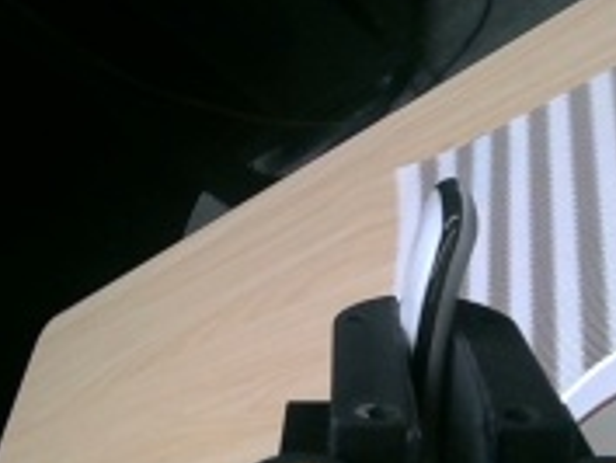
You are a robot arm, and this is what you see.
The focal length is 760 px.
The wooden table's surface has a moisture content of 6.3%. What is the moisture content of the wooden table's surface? The moisture content of the table's surface is 6.3%.
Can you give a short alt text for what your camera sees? A black gripper holds a slender object with pale sides and a dark middle above a light wooden table with a striped cloth.
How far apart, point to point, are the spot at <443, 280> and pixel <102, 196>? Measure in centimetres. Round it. approx. 163 centimeters
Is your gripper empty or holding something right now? My gripper is holding something between its fingers.
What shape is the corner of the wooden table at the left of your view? The table's corner is rounded.
